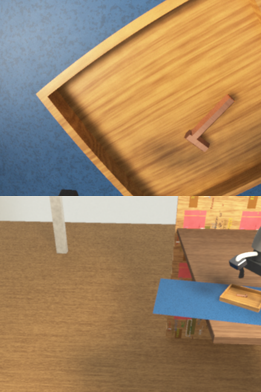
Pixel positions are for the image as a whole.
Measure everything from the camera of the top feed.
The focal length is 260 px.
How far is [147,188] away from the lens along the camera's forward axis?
18.9 centimetres

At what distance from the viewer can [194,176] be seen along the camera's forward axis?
0.179 metres

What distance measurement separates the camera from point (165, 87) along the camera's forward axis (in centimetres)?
15.7

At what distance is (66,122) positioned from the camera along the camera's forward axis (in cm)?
16.1

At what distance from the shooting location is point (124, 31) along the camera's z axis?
135mm

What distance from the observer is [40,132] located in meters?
0.188

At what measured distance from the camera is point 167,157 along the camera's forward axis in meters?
0.176

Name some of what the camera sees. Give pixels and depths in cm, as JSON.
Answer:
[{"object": "hex key", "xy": [207, 122], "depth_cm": 15.5}, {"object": "tray", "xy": [179, 89], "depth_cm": 15.6}]
